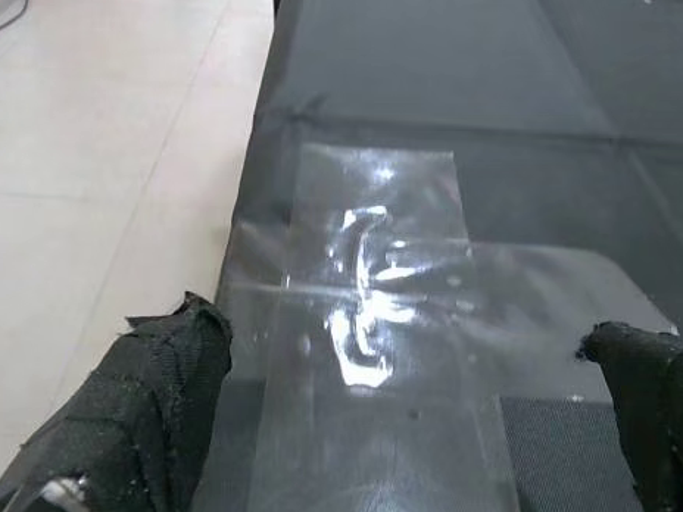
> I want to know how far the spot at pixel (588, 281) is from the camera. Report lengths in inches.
8.1 in
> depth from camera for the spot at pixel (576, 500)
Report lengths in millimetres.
147 mm
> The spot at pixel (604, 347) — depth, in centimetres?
9.7 cm
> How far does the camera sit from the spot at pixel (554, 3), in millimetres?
388 mm
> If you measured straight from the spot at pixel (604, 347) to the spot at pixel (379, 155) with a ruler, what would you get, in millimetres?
167 mm
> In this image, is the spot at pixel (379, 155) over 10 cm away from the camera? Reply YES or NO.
YES
